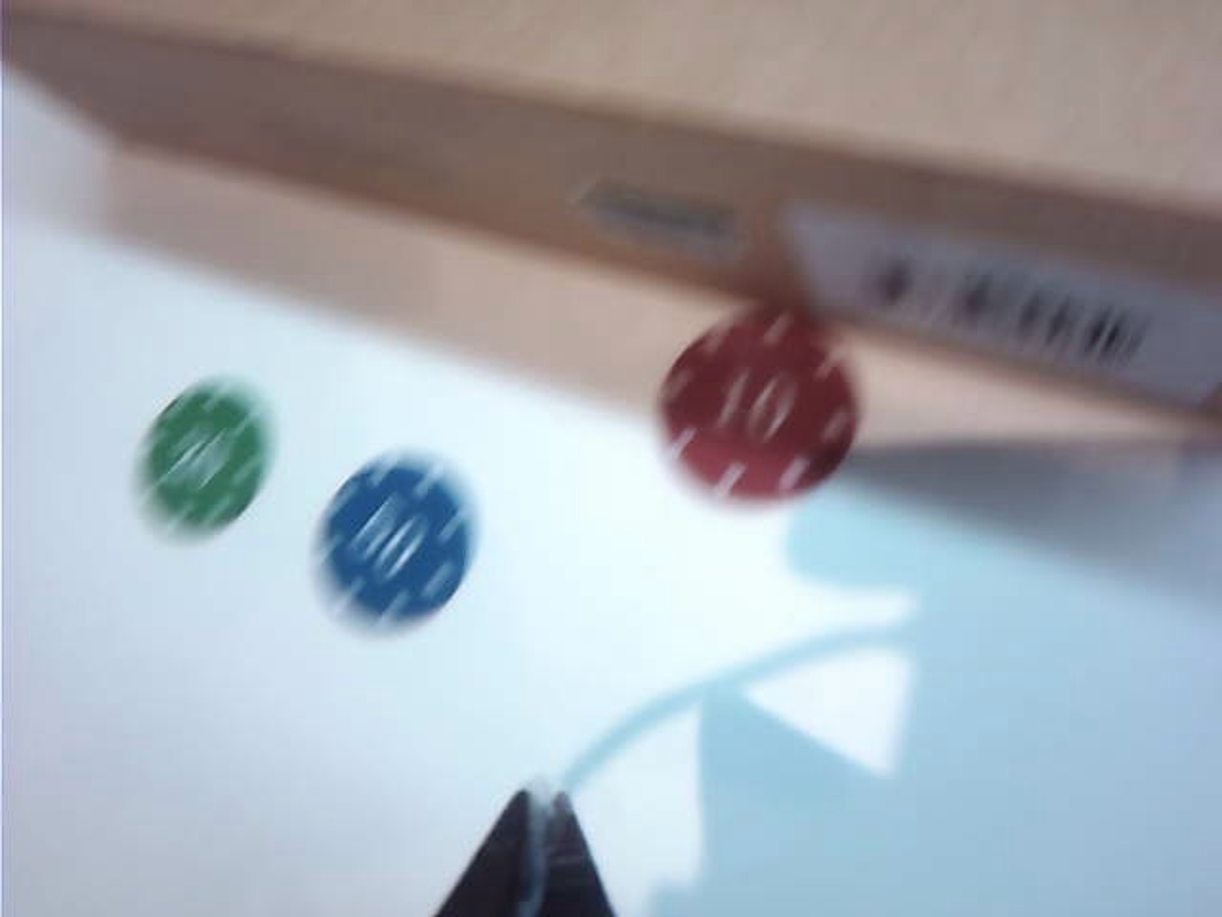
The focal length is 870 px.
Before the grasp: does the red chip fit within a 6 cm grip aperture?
yes
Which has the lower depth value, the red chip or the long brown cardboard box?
The long brown cardboard box is closer to the camera.
